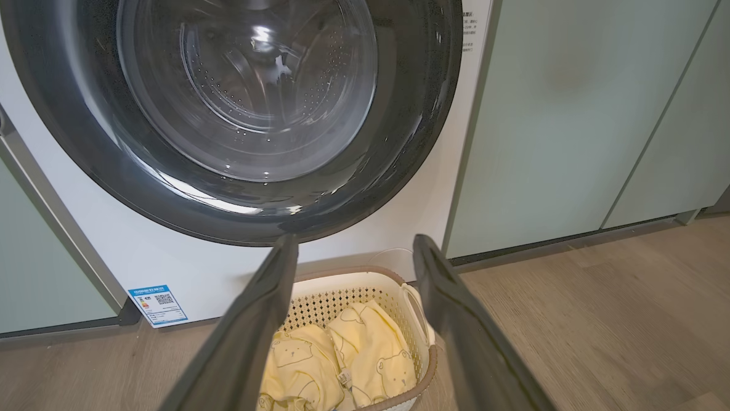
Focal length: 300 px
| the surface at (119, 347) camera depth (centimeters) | 58.2 |
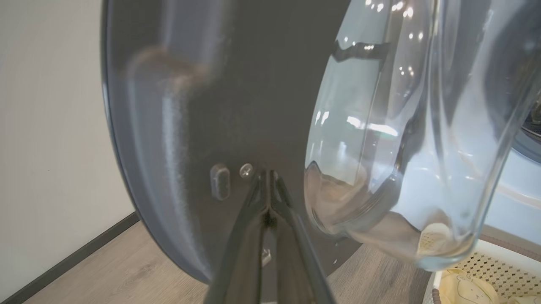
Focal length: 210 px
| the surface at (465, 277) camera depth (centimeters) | 41.7 |
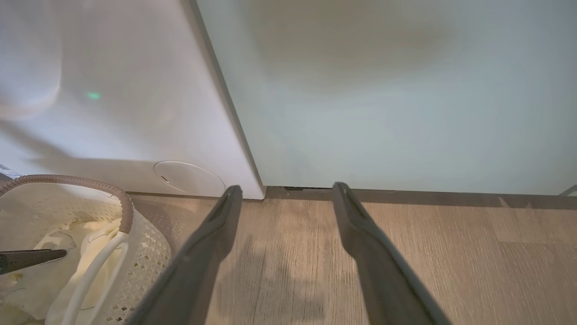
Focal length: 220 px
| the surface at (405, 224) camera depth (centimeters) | 36.5 |
